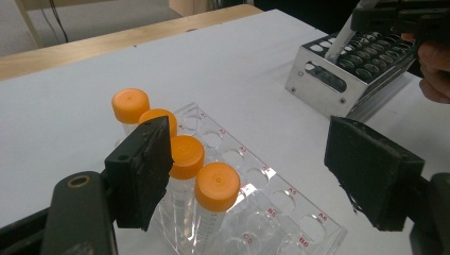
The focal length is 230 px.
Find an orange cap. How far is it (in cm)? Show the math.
Position in the image: (218, 183)
Edge pixels: (217, 163), (217, 211)
Size in the image = 211 - 163 = 48 px
Physical size ≈ 2.2 cm
Depth = focal length · physical size / size in the image = 230 · 2.2 / 48 = 10.5 cm
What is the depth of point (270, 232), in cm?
14.4
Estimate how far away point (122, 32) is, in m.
0.466
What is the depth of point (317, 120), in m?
0.326
